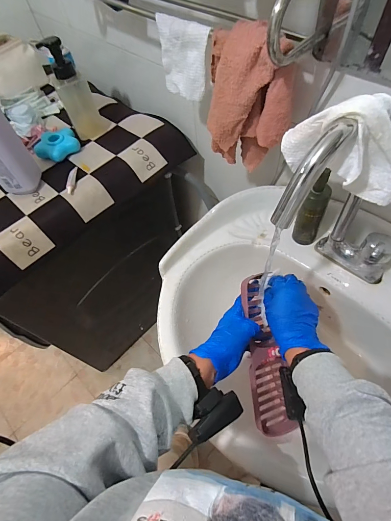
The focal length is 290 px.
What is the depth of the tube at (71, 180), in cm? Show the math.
Edges: (74, 167), (70, 194)
True size ≈ 6.2 cm
Size in the image = √((74 - 70)² + (194 - 167)²) = 27 px
Depth = focal length · true size / size in the image = 290 · 6.2 / 27 = 66.6 cm
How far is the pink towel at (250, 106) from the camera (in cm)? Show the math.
Edges: (259, 21), (249, 172)
True size ≈ 24.2 cm
Size in the image = √((259 - 249)² + (172 - 21)²) = 151 px
Depth = focal length · true size / size in the image = 290 · 24.2 / 151 = 46.5 cm
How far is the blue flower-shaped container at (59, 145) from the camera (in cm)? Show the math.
Edges: (32, 147), (81, 147)
True size ≈ 11.6 cm
Size in the image = 81 - 32 = 49 px
Depth = focal length · true size / size in the image = 290 · 11.6 / 49 = 68.7 cm
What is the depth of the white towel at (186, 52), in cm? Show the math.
Edges: (183, 19), (176, 94)
True size ≈ 12.7 cm
Size in the image = √((183 - 176)² + (94 - 19)²) = 75 px
Depth = focal length · true size / size in the image = 290 · 12.7 / 75 = 49.1 cm
